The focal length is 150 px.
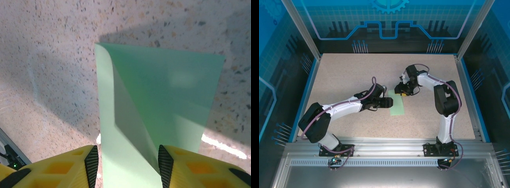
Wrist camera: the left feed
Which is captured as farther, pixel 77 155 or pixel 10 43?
pixel 10 43

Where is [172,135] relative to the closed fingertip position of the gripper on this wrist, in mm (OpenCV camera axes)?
(34, -4, 24)

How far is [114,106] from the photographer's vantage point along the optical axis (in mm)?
144

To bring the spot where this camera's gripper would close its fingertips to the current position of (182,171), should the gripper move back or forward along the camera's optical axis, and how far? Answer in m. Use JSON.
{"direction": "back", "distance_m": 0.033}

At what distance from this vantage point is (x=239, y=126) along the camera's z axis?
0.292ft

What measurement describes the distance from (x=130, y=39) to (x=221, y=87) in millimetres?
69

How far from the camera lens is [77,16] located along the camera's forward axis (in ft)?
0.452

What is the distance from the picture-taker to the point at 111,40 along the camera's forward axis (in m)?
0.124

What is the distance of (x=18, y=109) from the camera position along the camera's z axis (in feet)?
1.047

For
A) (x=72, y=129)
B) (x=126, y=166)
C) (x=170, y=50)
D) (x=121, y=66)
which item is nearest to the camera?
(x=170, y=50)

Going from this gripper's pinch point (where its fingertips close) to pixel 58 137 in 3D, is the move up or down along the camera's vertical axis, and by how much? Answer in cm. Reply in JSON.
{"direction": "down", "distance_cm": 3.1}

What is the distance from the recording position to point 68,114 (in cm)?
20.2

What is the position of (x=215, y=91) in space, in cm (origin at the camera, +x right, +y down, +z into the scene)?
(5.3, -0.2, 9.0)

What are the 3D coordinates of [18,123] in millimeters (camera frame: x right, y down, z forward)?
(-250, 64, 353)

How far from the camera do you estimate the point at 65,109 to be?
0.667ft

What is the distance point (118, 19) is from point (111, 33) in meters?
0.013

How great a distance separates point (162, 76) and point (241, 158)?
70 millimetres

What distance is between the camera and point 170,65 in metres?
0.101

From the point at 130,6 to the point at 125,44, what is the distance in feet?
0.086

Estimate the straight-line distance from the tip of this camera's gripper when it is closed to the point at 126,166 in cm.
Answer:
8.2

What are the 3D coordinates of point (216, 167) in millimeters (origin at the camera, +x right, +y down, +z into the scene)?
(37, 30, 63)

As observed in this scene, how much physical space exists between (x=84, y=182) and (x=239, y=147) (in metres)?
0.091

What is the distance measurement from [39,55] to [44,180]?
18.6 cm

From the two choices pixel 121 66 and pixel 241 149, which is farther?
pixel 121 66

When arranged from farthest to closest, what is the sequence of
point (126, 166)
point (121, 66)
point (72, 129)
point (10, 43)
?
point (10, 43), point (72, 129), point (126, 166), point (121, 66)

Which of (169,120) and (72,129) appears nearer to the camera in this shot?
(169,120)

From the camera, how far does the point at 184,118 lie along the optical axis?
106 millimetres
